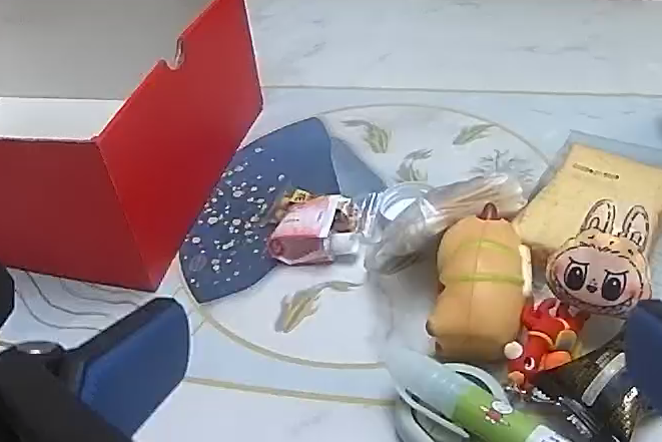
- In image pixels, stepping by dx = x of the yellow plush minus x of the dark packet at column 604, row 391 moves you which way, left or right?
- left
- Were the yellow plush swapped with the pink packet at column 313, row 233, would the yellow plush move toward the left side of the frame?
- yes
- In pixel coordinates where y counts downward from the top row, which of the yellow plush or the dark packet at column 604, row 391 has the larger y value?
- the dark packet
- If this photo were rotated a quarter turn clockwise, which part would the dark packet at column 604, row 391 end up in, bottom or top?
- bottom
